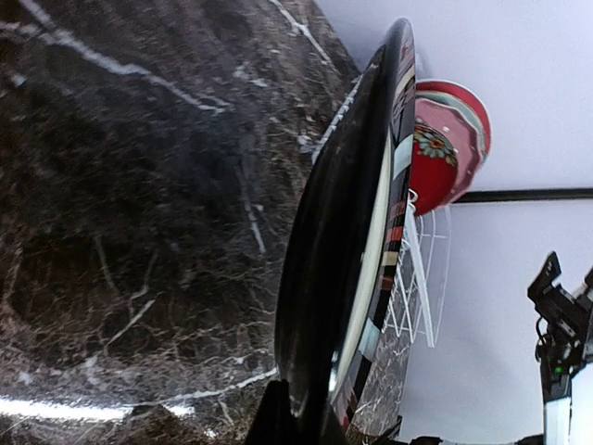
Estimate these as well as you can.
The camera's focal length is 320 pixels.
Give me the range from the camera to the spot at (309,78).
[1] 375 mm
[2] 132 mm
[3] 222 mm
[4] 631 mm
[1] 375 mm
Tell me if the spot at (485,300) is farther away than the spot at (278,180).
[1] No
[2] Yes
[2] Yes
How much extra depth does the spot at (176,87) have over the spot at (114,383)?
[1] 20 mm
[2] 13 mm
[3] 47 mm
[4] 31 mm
[3] 47 mm
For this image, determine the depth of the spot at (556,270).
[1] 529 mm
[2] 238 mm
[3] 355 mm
[3] 355 mm
